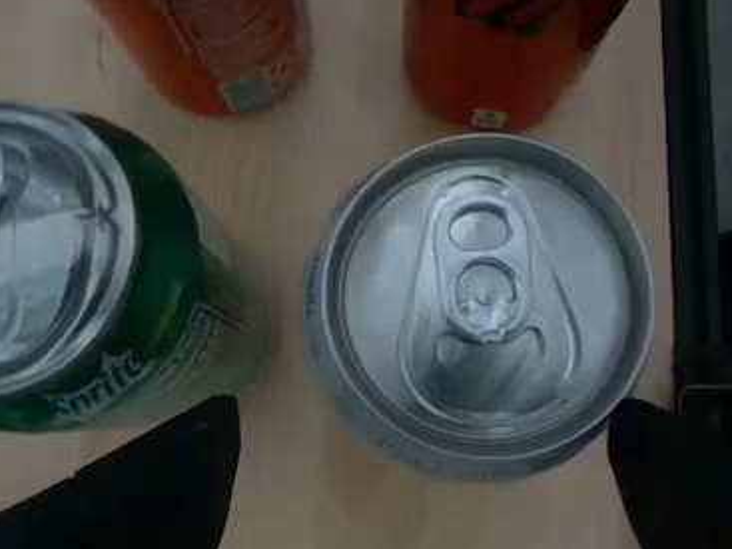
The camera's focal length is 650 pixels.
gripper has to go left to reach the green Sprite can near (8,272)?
Yes
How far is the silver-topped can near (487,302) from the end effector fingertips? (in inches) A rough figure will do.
1 inch
